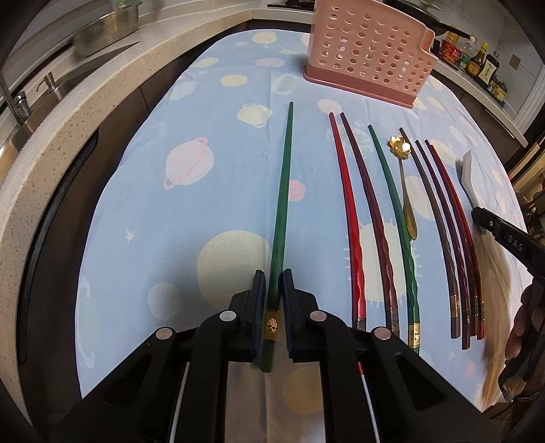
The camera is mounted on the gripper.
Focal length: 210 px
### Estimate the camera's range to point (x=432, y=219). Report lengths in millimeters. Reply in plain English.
The depth is 154 millimetres.

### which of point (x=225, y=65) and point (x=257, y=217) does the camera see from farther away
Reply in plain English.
It would be point (x=225, y=65).

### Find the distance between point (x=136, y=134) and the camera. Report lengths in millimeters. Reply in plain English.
175 millimetres, roughly.

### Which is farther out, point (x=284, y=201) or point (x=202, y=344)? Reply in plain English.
I'd go with point (x=284, y=201).

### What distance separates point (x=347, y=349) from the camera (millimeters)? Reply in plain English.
About 58 millimetres.

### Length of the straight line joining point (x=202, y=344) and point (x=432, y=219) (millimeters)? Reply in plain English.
They're about 202 millimetres apart.

